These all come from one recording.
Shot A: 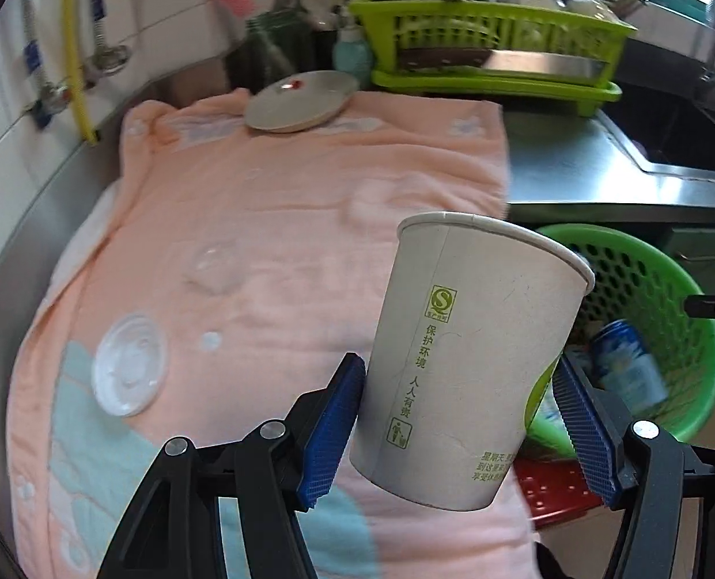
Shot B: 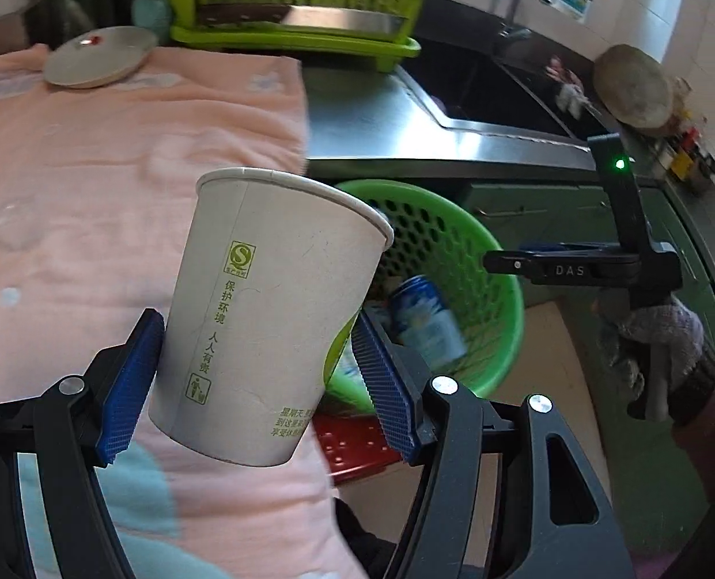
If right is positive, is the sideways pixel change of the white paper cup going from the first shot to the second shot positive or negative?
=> Negative
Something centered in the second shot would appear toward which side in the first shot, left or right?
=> Right
